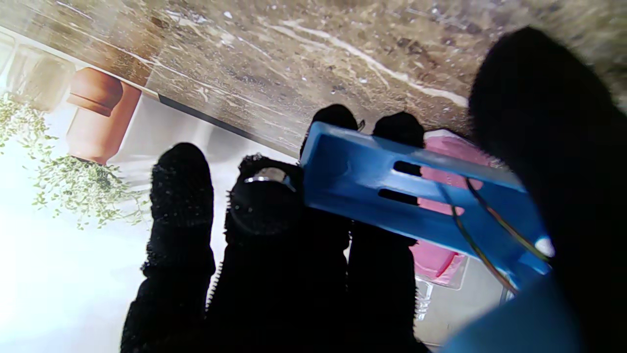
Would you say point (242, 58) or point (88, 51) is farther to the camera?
point (88, 51)

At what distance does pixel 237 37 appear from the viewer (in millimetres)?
170

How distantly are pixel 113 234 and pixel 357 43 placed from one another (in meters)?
0.580

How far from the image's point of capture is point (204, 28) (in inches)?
6.83

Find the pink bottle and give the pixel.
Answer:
[441, 206]

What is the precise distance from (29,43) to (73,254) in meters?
0.362

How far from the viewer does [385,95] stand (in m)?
0.175

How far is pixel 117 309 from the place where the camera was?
20.55 inches

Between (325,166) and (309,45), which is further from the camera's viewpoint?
(309,45)

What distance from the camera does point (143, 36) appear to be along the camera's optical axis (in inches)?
8.83

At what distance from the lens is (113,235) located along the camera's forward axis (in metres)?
0.517

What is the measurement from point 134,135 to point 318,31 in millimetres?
511

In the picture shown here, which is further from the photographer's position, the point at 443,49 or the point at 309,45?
the point at 309,45

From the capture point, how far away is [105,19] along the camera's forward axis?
216mm

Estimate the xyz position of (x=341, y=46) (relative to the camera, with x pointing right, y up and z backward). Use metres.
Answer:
(0.019, 0.068, -0.140)

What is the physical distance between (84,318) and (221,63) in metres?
0.575

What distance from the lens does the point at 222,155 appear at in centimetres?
59.1

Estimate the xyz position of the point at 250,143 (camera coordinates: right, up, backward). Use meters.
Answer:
(-0.123, 0.073, -0.614)

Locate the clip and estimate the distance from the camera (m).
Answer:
(391,196), 0.101 m
